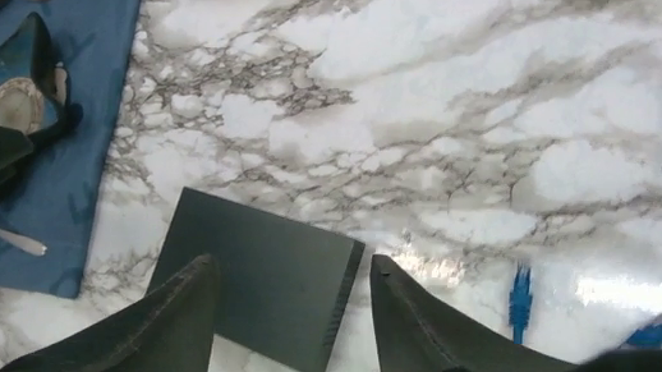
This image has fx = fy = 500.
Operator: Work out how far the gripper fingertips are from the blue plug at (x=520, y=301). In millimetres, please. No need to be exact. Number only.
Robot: 212
